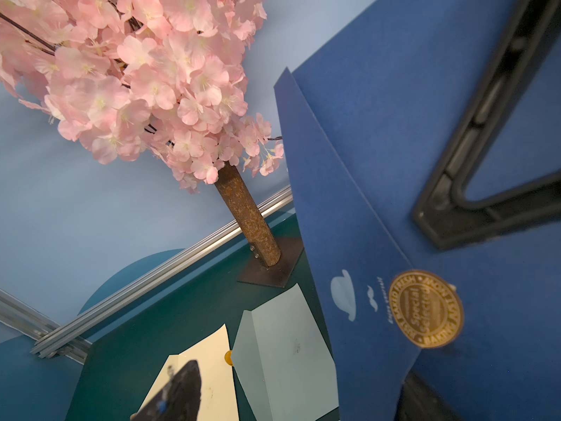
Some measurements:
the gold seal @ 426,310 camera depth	0.071 metres
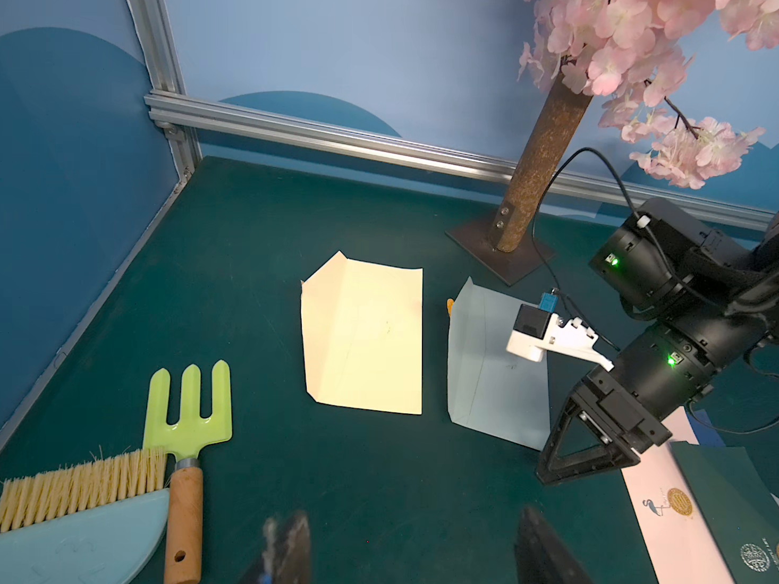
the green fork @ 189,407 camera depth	0.334 metres
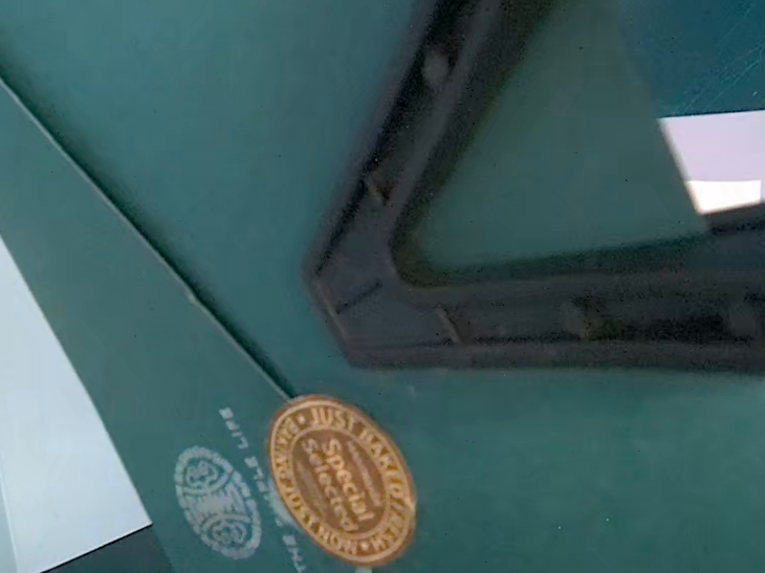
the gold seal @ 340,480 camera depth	0.111 metres
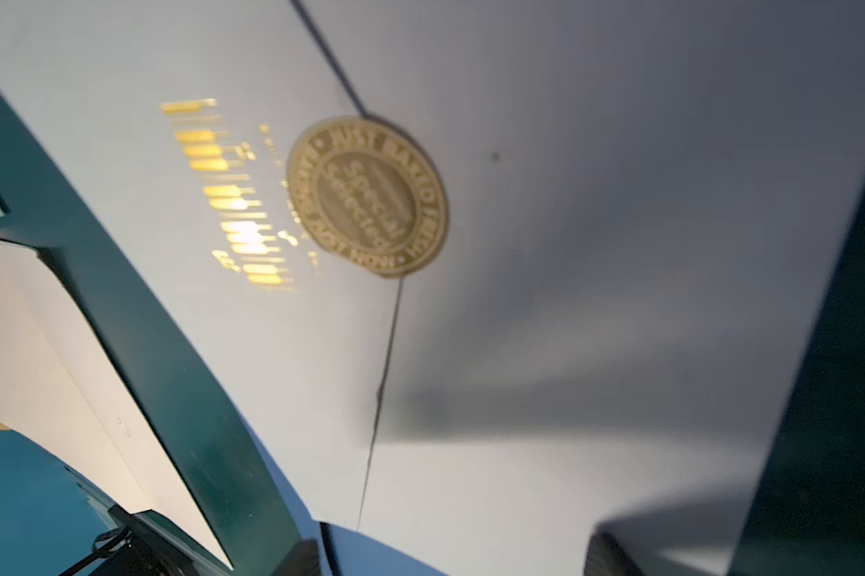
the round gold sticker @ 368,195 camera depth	0.082 metres
